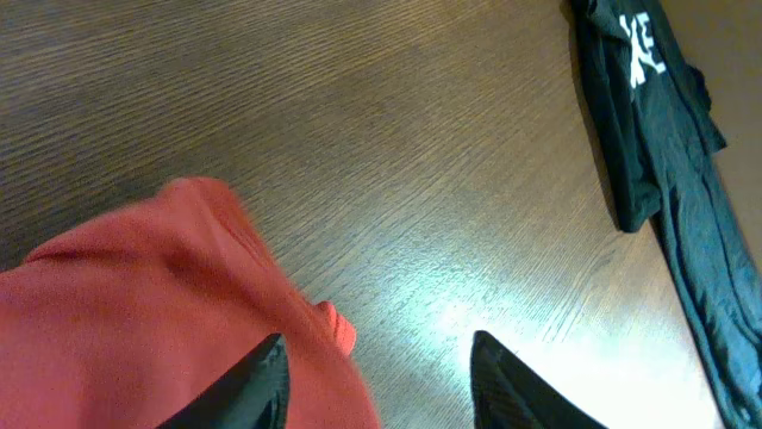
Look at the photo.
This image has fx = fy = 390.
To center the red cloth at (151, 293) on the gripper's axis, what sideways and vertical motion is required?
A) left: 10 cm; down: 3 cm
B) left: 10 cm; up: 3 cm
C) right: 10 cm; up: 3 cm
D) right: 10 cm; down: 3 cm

A) left: 10 cm; down: 3 cm

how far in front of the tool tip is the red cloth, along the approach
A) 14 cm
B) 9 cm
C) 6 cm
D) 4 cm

C) 6 cm

